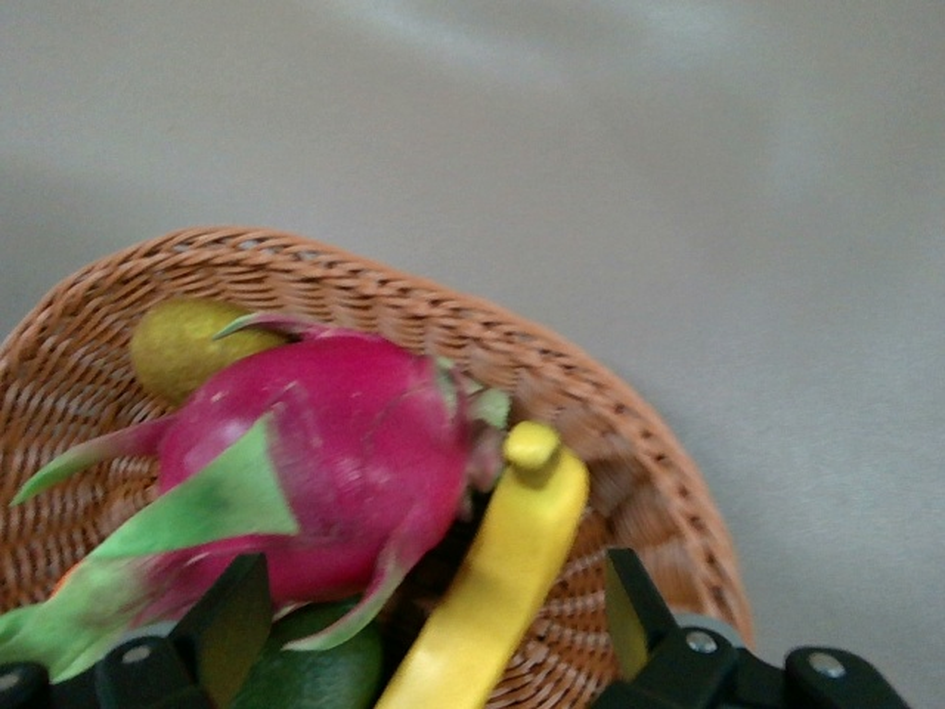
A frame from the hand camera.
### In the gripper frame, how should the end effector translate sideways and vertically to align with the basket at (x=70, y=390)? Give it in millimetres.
182 millimetres left and 31 millimetres up.

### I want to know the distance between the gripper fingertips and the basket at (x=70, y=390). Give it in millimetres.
About 216 millimetres.

